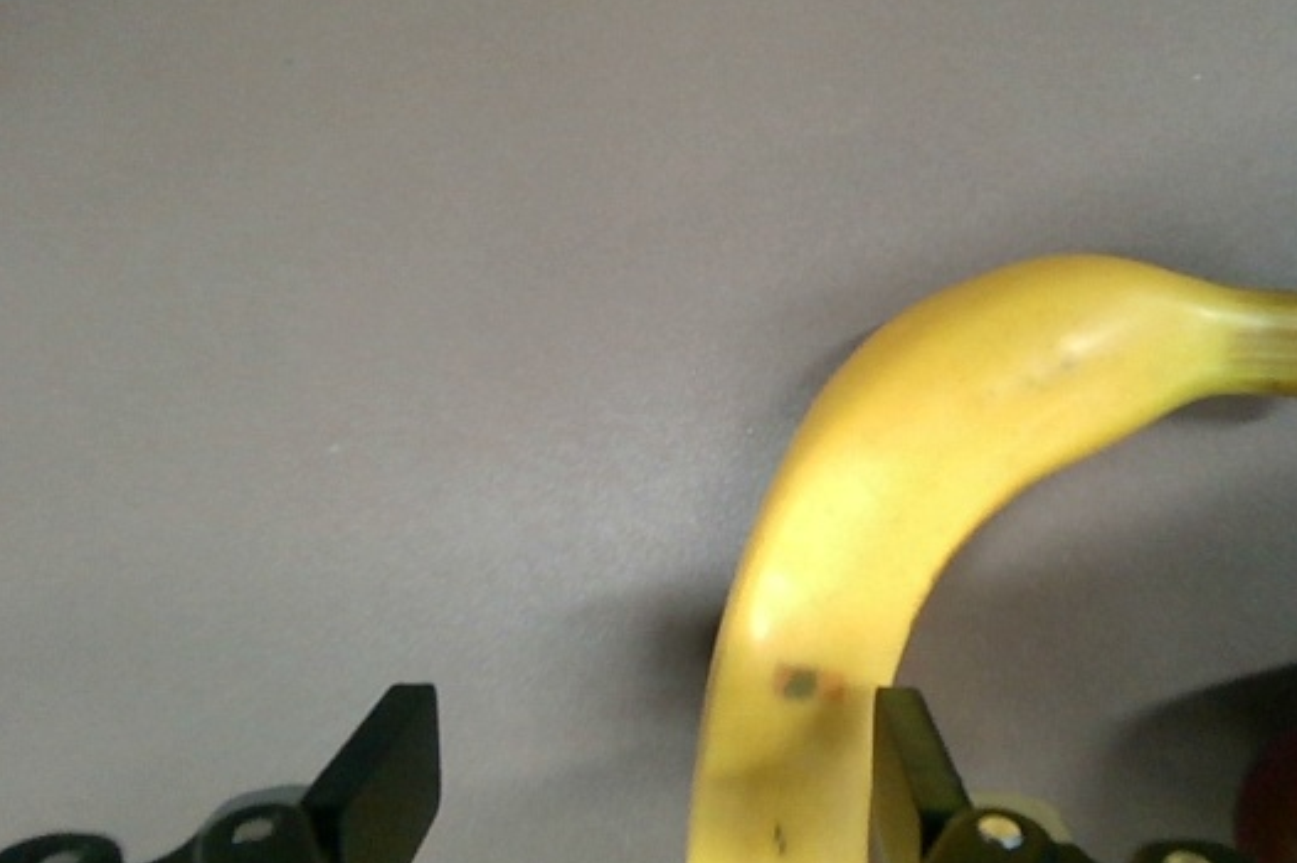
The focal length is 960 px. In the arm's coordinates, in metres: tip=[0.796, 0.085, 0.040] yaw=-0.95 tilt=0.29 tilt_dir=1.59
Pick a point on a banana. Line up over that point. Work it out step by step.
Banana: pixel (1019, 371)
Going straight down, the gripper lands at: (709, 701)
Gap right in the picture ≈ 0.063 m
Gap up in the picture ≈ 0.064 m
Picture right, in the arm's axes = (cos(yaw), sin(yaw)) = (cos(-0.95), sin(-0.95)) = (0.582, -0.813)
Picture up, in the arm's axes = (-sin(yaw), cos(yaw)) = (0.813, 0.582)
Move = gap right × picture right + gap up × picture up = 0.063 × (0.582, -0.813) + 0.064 × (0.813, 0.582) = (0.089, -0.014) m
Target = tip + move = (0.796, 0.085) + (0.089, -0.014) = (0.885, 0.071) m
Distance to move = √(0.089² + (-0.014)²) = 0.090 m
Lined up to begin with (within 0.02 m)? 0.090 ≥ 0.02, so no
